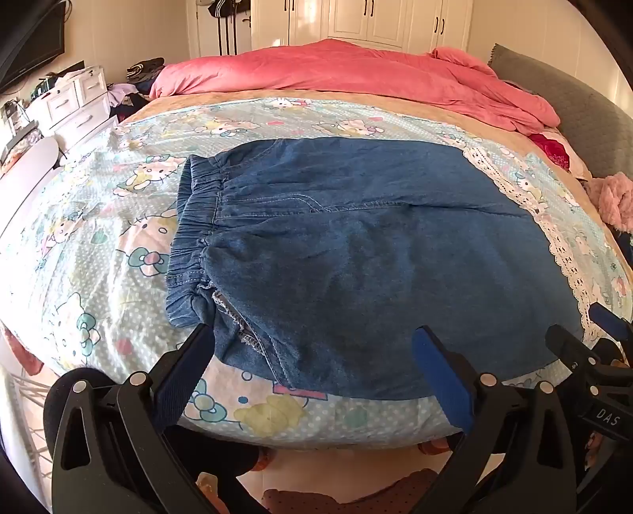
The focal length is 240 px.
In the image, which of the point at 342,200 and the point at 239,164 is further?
the point at 239,164

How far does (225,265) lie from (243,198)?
0.307 feet

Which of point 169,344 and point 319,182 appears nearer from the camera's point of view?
point 169,344

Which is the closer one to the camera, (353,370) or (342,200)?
(353,370)

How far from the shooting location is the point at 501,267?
0.195 m

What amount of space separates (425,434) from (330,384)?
0.100m

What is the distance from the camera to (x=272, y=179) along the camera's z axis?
0.252 metres

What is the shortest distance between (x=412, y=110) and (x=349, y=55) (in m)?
0.332

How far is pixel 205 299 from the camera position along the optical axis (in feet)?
0.497

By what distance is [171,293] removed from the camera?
0.520ft

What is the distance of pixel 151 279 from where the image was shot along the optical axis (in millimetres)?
176

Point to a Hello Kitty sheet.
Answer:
(99,245)

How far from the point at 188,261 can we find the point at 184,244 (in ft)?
0.068

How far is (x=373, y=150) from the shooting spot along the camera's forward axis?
332 millimetres

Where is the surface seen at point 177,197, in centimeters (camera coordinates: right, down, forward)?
(-15.6, -7.2, 23.9)

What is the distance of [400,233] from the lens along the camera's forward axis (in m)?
0.217

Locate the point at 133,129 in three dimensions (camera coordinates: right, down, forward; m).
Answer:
(-0.471, -0.342, 0.431)

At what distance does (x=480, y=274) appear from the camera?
191 millimetres

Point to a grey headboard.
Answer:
[574,103]

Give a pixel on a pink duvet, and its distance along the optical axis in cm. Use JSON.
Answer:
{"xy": [356, 75], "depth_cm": 58.1}
